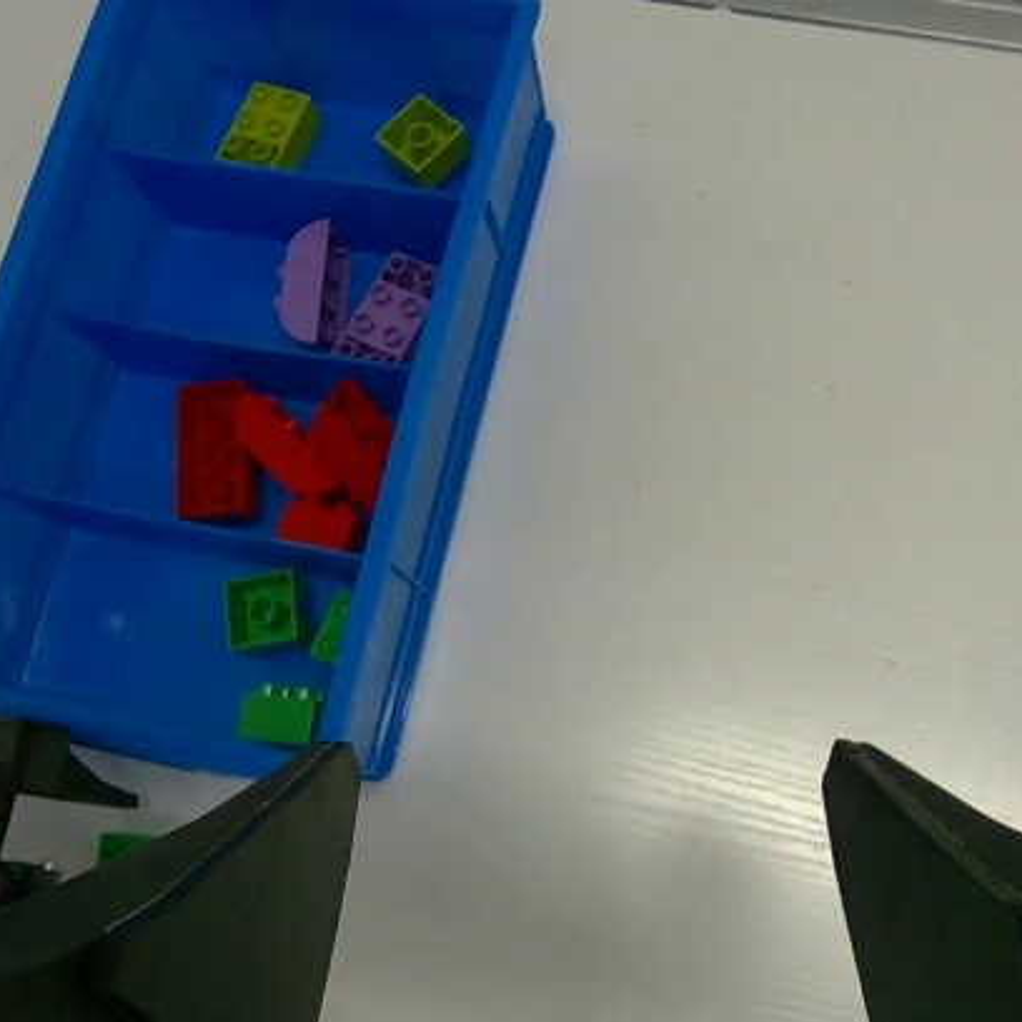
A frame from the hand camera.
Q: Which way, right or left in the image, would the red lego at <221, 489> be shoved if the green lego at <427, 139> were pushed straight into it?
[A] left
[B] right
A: [A] left
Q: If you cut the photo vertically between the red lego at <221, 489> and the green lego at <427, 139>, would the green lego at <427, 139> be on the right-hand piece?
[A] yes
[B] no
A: [A] yes
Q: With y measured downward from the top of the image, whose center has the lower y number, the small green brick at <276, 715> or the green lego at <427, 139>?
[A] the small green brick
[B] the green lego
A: [B] the green lego
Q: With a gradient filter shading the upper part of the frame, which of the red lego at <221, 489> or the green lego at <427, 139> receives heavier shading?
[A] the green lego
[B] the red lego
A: [A] the green lego
